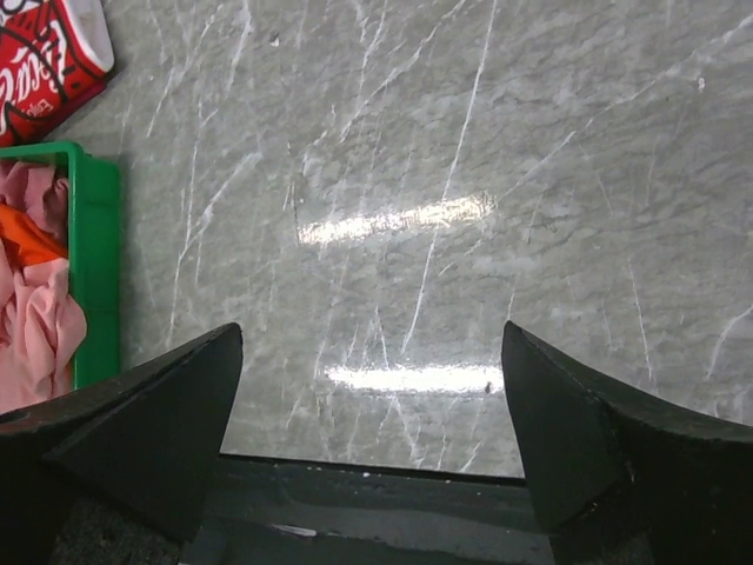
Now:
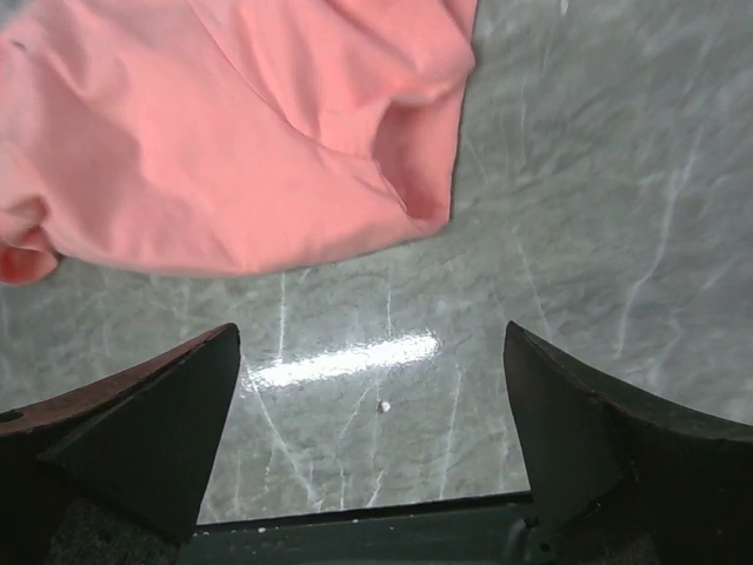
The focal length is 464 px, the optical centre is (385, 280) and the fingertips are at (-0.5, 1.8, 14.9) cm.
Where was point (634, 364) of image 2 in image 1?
[722, 388]
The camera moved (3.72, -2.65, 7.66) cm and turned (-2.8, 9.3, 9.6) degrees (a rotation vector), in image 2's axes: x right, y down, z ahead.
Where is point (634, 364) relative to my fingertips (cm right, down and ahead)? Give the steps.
Match in image 1: (722, 388)
Lens distortion: small
Corrected for the turn = (722, 388) rotated by (2.8, -9.3, -9.6) degrees = (626, 310)
Parallax in y = 310 - 364 = -54 px
Pixels from centre = 310 - 280 = 30 px
Depth = (focal length · move down - pixels from centre · move ahead) / parallax = (464 · (-2.65) - 30 · 7.66) / (-54) = (-1229.6 - 229.8) / (-54) = -1459.4 / (-54) = 27.0 cm
Right of the camera = (x - centre x) · depth / focal length = (634 - 385) · 27.0 / 464 = 14.5 cm
Down from the camera = (y - centre y) · depth / focal length = (364 - 280) · 27.0 / 464 = 4.9 cm
From the fingertips = (right, down, depth) - fingertips = (14.5, 4.9, 27.0) - (-0.5, 1.8, 14.9) = (15.0, 3.1, 12.1) cm
Would closing now pinch that exact spot? no
